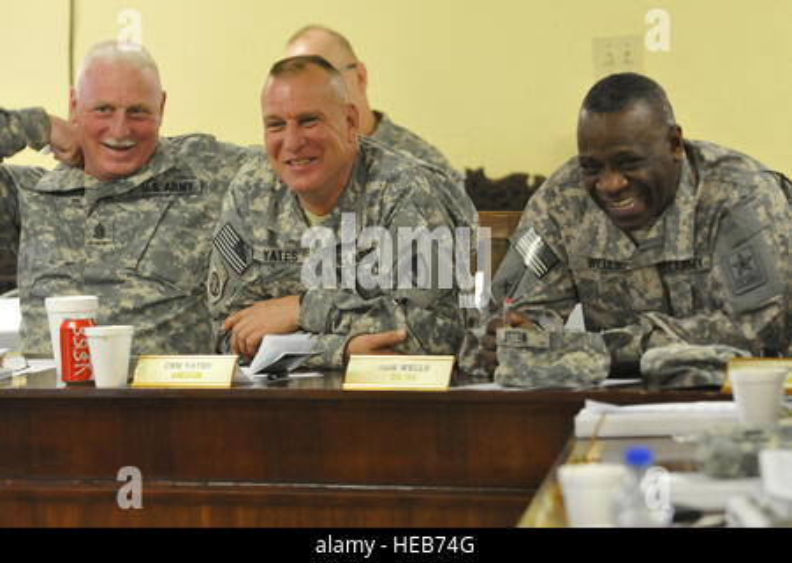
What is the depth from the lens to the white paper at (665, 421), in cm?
527.0
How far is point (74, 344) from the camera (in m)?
5.79
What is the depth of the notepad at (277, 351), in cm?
575.8
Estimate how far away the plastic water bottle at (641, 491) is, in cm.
406.5
